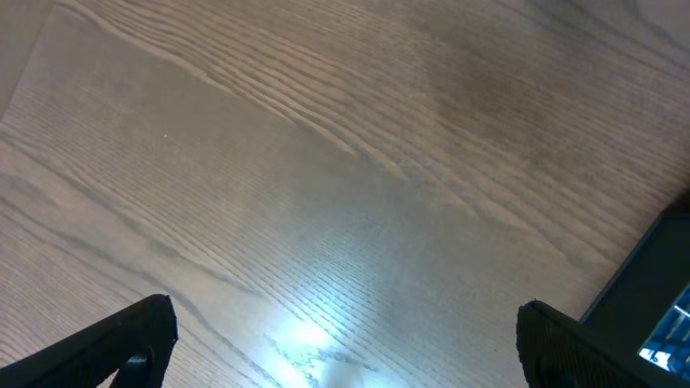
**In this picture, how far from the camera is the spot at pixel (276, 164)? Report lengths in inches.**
15.1 in

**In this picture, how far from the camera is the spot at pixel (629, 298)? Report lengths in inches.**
11.0 in

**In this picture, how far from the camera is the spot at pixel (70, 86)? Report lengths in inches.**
17.4 in

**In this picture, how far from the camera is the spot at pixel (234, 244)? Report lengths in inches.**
15.3 in

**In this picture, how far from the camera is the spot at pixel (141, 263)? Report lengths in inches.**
16.2 in

